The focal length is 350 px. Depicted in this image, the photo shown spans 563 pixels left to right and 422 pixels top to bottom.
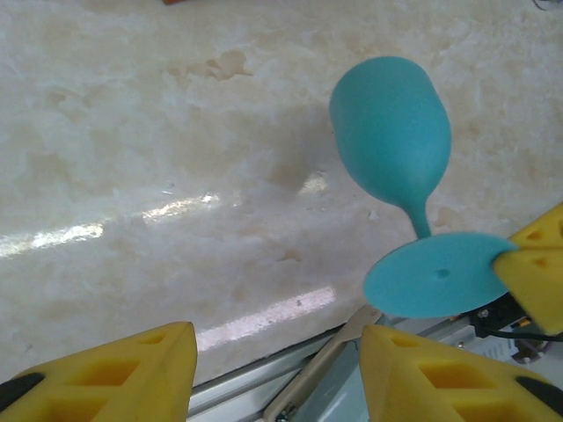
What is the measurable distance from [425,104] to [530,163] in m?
0.40

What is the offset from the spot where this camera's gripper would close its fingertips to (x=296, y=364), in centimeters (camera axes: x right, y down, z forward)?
(1.9, 11.4, 24.6)

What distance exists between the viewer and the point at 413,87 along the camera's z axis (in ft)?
0.72

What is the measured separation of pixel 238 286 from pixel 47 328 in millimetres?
153

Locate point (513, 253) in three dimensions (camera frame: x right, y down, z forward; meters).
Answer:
(0.103, 0.017, 0.148)

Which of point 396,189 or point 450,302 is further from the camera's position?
point 396,189

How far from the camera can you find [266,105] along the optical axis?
1.113 ft

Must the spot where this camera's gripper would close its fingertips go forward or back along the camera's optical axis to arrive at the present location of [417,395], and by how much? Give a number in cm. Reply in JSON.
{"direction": "back", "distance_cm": 3.5}

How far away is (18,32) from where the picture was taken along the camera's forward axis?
0.858ft

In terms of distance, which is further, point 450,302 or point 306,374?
point 306,374

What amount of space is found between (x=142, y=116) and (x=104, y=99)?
0.105ft

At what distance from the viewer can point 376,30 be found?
397 mm

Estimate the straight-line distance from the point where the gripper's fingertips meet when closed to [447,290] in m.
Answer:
0.12

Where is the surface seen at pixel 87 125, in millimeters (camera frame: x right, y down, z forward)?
(-152, -72, 277)

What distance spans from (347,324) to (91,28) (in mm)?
357

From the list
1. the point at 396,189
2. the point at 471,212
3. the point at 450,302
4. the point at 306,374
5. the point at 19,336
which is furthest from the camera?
the point at 471,212

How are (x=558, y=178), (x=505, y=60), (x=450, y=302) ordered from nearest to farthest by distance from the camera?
(x=450, y=302) → (x=505, y=60) → (x=558, y=178)

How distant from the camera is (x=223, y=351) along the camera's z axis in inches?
12.28

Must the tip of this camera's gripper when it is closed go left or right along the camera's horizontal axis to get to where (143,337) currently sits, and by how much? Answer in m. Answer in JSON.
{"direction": "left", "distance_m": 0.032}

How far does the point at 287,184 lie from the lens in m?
0.34

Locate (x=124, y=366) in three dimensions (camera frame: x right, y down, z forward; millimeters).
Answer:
(-31, 31, 71)

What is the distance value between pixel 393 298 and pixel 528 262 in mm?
62

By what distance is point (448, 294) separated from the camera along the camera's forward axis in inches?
6.98

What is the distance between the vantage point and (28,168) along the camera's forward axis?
0.26 m

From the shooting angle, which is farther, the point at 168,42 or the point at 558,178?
the point at 558,178

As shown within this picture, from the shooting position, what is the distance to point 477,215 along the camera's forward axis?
448 millimetres

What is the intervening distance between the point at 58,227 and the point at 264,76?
227 mm
